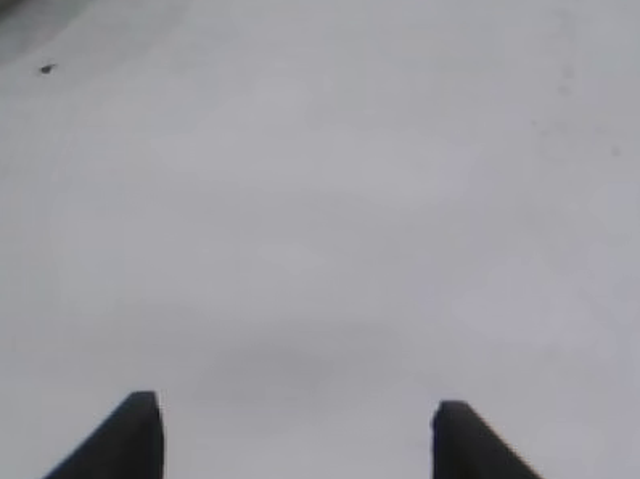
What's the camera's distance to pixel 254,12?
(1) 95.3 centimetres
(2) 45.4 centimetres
2
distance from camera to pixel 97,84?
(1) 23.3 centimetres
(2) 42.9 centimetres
2
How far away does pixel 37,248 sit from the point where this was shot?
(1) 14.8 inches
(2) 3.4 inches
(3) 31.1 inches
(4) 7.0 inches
1
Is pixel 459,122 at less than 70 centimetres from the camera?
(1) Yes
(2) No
1
